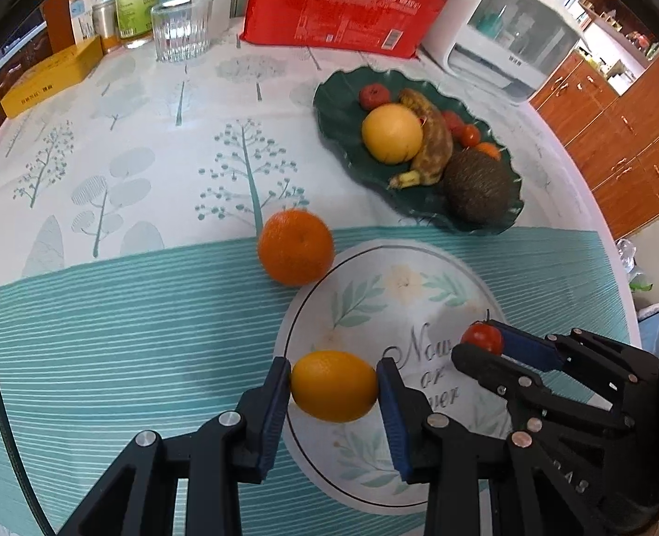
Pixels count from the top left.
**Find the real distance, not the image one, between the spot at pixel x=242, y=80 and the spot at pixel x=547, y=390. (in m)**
It's about 0.376 m.

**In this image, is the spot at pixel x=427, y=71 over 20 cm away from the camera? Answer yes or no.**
Yes.

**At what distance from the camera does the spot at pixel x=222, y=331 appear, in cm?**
16.2 cm, roughly.

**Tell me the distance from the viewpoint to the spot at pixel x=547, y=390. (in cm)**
9.6 cm or so.

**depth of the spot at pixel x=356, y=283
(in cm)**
19.6 cm.

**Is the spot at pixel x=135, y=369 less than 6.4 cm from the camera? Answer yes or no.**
No.

